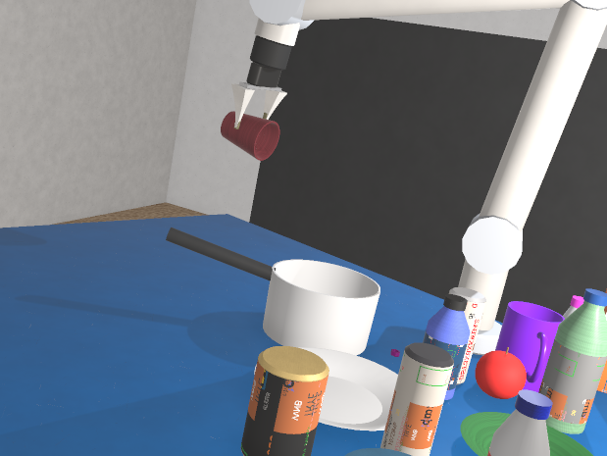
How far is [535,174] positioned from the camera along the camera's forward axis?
42.24 inches

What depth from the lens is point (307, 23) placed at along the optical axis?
47.19 inches

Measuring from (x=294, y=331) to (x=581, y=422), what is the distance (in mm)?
406

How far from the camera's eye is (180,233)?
1.031 m

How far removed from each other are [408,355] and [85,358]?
1.322 ft

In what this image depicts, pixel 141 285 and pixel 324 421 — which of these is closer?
pixel 324 421

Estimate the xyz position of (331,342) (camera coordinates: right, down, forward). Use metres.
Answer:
(0.041, 0.166, 0.985)

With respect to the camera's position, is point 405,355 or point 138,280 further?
point 138,280

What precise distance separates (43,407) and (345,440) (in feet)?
1.090

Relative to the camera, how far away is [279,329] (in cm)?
100.2

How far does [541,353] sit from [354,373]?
0.880 ft

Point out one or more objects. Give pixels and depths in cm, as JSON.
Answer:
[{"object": "can", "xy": [418, 400], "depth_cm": 70.8}, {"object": "cup", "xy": [250, 134], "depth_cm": 119.9}, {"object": "mug", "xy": [530, 337], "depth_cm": 99.4}]

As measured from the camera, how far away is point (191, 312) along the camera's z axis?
1057mm

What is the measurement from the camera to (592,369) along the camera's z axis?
884 millimetres

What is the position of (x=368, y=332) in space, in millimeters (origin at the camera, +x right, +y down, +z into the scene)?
(98, 159, 1033)

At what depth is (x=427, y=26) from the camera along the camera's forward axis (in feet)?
4.884

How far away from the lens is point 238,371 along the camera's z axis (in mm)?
892

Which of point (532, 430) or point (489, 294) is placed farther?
point (489, 294)
